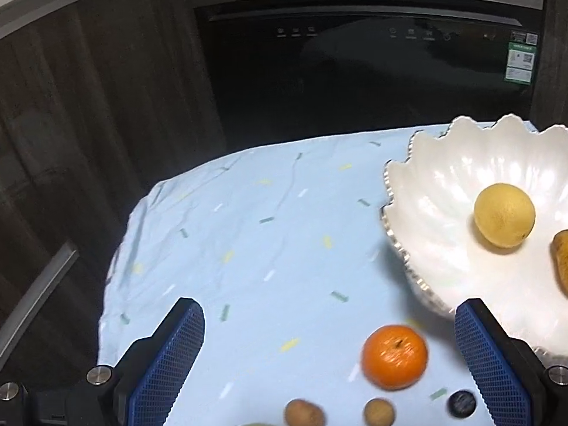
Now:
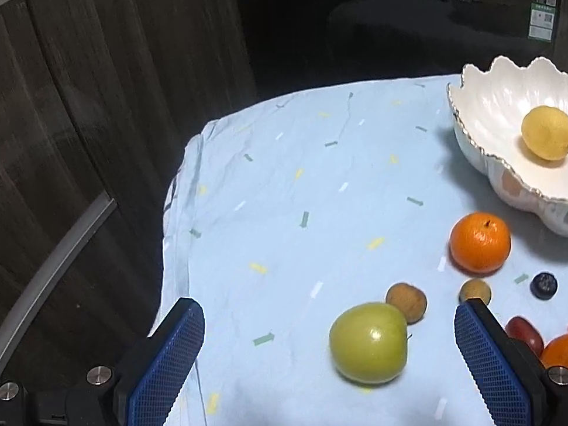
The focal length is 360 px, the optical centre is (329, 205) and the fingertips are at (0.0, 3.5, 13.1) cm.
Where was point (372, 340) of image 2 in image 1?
out of view
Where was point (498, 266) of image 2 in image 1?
[411, 382]
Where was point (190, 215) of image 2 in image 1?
[123, 296]
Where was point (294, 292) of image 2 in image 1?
[205, 391]
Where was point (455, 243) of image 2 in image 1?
[367, 356]
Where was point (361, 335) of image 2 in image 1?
out of view
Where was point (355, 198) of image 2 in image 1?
[280, 289]
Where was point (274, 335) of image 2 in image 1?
out of view
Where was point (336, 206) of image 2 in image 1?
[258, 299]
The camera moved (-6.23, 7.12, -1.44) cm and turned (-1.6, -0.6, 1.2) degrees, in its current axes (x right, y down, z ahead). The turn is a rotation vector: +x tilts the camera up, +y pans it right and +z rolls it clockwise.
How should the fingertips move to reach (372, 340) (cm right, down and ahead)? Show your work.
In image 1: out of view, so can't triangulate
Estimated depth ≈ 17.9 cm
Right of the camera ≈ 2.2 cm
Down from the camera ≈ 7.1 cm
Offset = (right, down, depth) - fingertips = (2.2, 7.1, 17.9) - (0.0, 3.5, 13.1) = (2.2, 3.6, 4.8) cm
Between the fingers? no
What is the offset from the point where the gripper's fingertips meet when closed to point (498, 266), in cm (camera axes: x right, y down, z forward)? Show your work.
In image 1: (411, 382)
Lens distortion: too large to triangulate
Estimated depth ≈ 23.8 cm
Right of the camera ≈ 12.3 cm
Down from the camera ≈ 4.5 cm
Offset = (right, down, depth) - fingertips = (12.3, 4.5, 23.8) - (0.0, 3.5, 13.1) = (12.3, 1.0, 10.7) cm
Between the fingers? no
